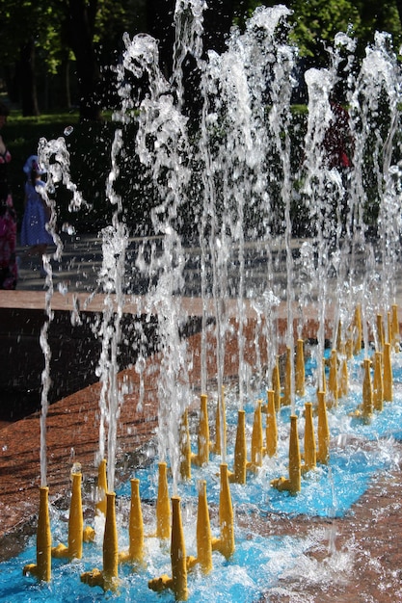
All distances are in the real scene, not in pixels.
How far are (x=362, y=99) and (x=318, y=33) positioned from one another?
8.64 m

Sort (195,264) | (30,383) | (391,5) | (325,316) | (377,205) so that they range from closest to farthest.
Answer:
(30,383), (325,316), (195,264), (377,205), (391,5)

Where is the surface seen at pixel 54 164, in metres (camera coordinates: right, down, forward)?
(-2.84, -2.67, 32.69)

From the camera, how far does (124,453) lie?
26.7ft

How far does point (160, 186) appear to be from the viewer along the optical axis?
31656mm

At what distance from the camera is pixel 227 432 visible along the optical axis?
9.05 m

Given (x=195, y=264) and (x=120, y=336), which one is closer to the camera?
(x=120, y=336)

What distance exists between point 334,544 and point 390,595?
28.2 inches

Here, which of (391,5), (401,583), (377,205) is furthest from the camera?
(391,5)

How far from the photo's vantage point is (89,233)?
1028 inches

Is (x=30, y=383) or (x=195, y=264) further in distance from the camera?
(x=195, y=264)

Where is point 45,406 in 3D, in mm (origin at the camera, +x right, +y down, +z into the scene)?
(-786, 534, 8524)

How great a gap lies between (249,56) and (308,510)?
22.5 metres

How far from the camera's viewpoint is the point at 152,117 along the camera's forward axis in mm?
26127

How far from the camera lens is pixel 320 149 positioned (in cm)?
2369

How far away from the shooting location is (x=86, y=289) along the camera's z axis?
16763 millimetres

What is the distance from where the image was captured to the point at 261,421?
27.7ft

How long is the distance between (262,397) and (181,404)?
1.08 meters

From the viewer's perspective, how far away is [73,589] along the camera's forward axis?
595cm

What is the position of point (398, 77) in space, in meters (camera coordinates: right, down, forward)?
(3.64, -4.13, 31.01)

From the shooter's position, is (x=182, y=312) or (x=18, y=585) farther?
(x=182, y=312)

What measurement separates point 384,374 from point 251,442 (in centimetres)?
189

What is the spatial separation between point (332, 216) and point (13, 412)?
1619 centimetres
